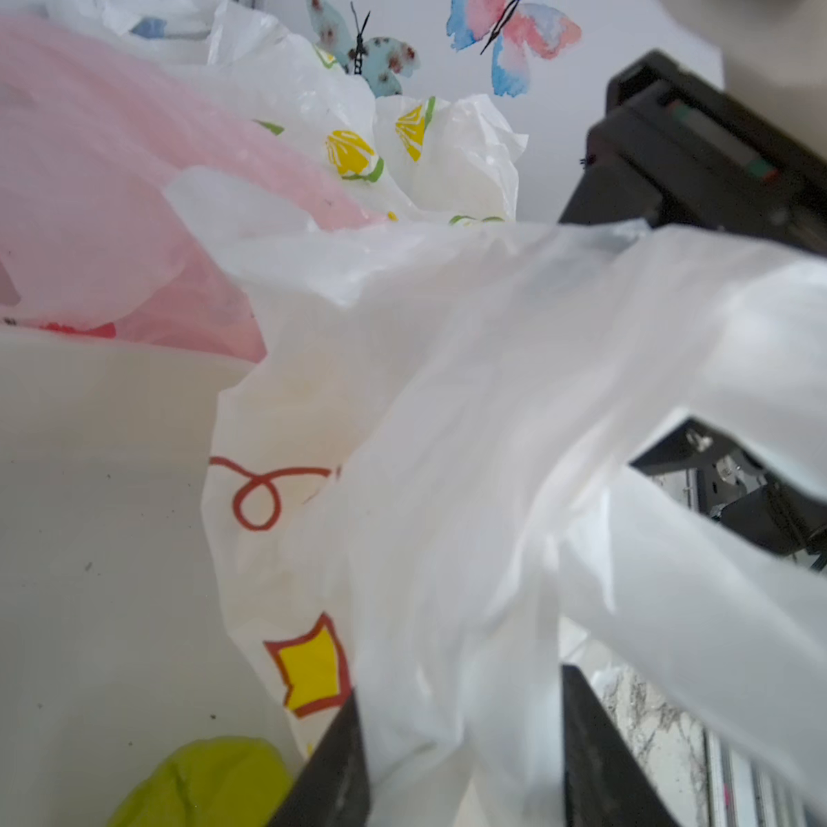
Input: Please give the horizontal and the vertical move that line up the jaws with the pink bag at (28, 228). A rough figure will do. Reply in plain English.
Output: Move 0.15 metres left and 0.07 metres up.
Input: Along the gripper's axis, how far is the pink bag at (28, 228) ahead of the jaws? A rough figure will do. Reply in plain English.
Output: 0.11 metres forward.
